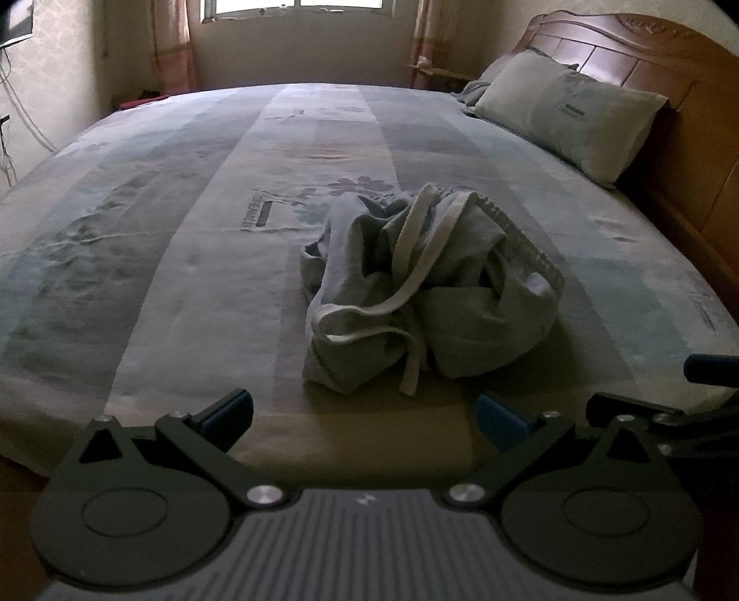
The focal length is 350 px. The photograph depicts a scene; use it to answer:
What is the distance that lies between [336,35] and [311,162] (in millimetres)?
1918

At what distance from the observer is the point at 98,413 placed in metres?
0.238

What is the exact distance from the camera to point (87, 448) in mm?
64

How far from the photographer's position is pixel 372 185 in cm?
56.3

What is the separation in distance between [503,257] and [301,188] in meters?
0.386

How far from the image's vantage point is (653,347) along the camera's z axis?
0.365m

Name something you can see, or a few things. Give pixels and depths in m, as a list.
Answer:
- pillow (568, 116): 0.750 m
- striped bed (194, 241): 0.416 m

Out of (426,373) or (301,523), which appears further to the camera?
(426,373)

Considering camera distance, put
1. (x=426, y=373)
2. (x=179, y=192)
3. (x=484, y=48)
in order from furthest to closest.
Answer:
(x=484, y=48)
(x=179, y=192)
(x=426, y=373)

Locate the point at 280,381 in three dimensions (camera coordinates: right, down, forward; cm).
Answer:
(-8.1, 5.5, 29.3)

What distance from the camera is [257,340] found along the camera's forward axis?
0.320m

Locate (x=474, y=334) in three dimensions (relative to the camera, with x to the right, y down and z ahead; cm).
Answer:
(7.6, 1.2, 25.5)

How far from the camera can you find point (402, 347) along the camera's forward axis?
11.26 inches

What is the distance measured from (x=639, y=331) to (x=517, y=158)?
0.577 m

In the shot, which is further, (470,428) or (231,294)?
(231,294)

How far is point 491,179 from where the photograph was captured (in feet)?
2.112

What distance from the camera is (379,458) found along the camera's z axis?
0.843 ft

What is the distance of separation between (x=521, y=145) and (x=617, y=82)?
457 mm
